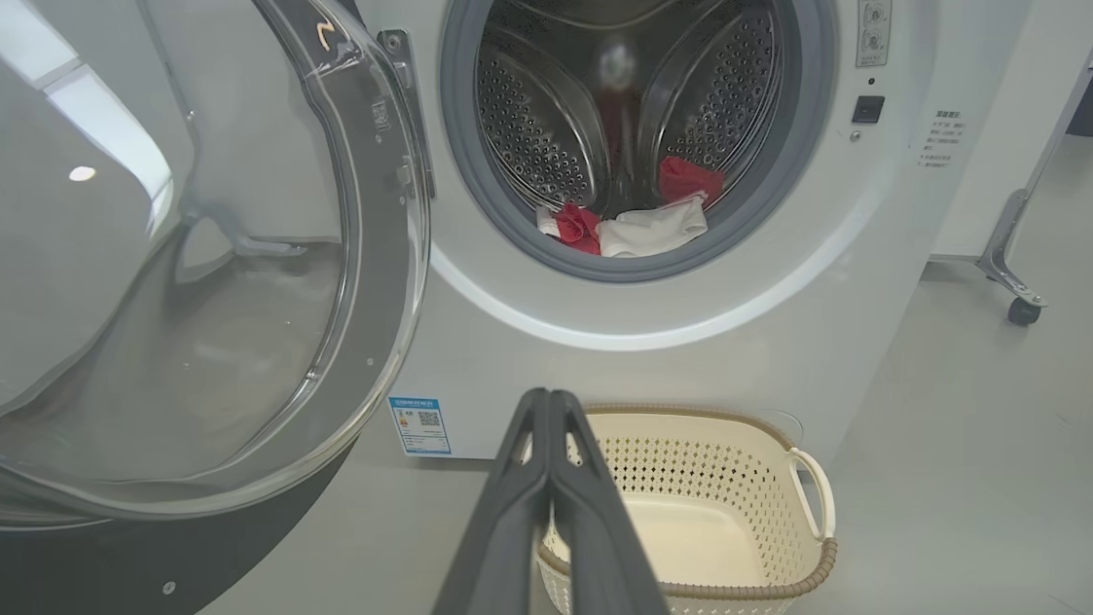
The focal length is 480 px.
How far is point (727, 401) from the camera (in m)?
0.597
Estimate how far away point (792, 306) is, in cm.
50.5
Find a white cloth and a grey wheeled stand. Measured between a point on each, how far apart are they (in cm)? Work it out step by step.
White cloth: pixel (642, 233), depth ≈ 49.8 cm
Grey wheeled stand: pixel (1028, 306), depth ≈ 92.7 cm
Offset across the image ≈ 88.4 cm
Depth offset = 92.7 − 49.8 = 42.9 cm
Distance = √(offset across the image² + depth offset²) = √(88.4² + 42.9²) = 98.3 cm
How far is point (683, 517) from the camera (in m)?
0.623
